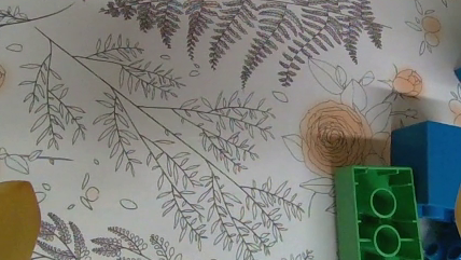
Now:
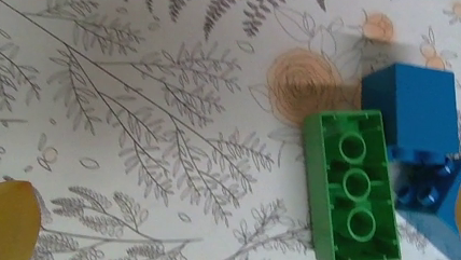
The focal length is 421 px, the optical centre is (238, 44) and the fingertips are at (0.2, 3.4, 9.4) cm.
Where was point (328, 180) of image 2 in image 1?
[359, 234]
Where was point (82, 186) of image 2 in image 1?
[120, 226]
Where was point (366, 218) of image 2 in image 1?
out of view
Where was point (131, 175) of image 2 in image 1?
[168, 218]
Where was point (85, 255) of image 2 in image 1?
out of view
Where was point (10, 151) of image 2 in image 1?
[55, 188]
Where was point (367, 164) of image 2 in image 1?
[398, 220]
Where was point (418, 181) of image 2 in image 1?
[447, 240]
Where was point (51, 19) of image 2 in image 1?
[99, 63]
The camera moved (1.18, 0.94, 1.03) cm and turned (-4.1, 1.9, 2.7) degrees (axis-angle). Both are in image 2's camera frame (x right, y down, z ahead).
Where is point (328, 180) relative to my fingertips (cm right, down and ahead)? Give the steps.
In image 1: (359, 234)
Lens distortion: small
Corrected for the turn = (359, 234) rotated by (4.1, -1.9, -2.7) degrees = (349, 192)
Shift in x = 349 - 328 = 21 px
Pixels from centre = 349 - 238 = 111 px
Depth = (focal length · move right - pixels from centre · move ahead) / shift = (421 · 1.18 - 111 · 1.03) / 21 = (496.78 - 114.33) / 21 = 382.45 / 21 = 18.2 cm
Right of the camera = (x - centre x) · depth / focal length = (328 - 238) · 18.2 / 421 = 3.9 cm
Down from the camera = (y - centre y) · depth / focal length = (180 - 44) · 18.2 / 421 = 5.9 cm
Offset = (right, down, depth) - fingertips = (3.9, 5.9, 18.2) - (0.2, 3.4, 9.4) = (3.7, 2.5, 8.8) cm
Between the fingers? no
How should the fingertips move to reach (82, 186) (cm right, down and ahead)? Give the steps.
In image 1: (120, 226)
Lens distortion: small
Corrected for the turn = (120, 226) rotated by (4.1, -1.9, -2.7) degrees = (116, 198)
Shift in x = 116 - 82 = 34 px
Pixels from centre = 116 - 238 = -122 px
Depth = (focal length · move right - pixels from centre · move ahead) / shift = (421 · 1.18 - (-122) · 1.03) / 34 = (496.78 - (-125.66)) / 34 = 622.44 / 34 = 18.3 cm
Right of the camera = (x - centre x) · depth / focal length = (82 - 238) · 18.3 / 421 = -6.8 cm
Down from the camera = (y - centre y) · depth / focal length = (186 - 44) · 18.3 / 421 = 6.2 cm
Offset = (right, down, depth) - fingertips = (-6.8, 6.2, 18.3) - (0.2, 3.4, 9.4) = (-7.0, 2.8, 8.9) cm
Between the fingers? no
